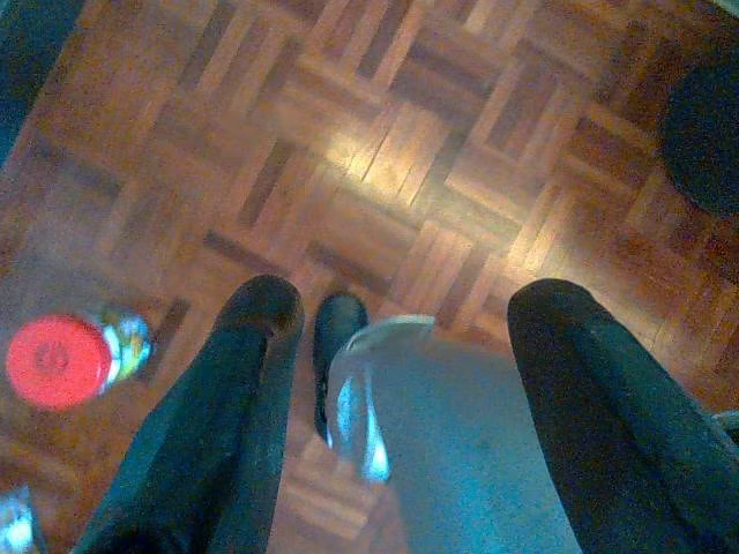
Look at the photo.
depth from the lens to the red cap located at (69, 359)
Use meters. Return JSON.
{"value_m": 0.504}

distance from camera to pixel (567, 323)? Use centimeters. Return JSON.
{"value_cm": 8.0}

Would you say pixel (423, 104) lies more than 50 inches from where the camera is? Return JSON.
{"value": false}

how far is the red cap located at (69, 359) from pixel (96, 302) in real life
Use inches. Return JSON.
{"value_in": 5.0}

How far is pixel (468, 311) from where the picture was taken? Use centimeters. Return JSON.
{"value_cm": 65.7}

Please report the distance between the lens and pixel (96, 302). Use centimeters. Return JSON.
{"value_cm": 61.1}

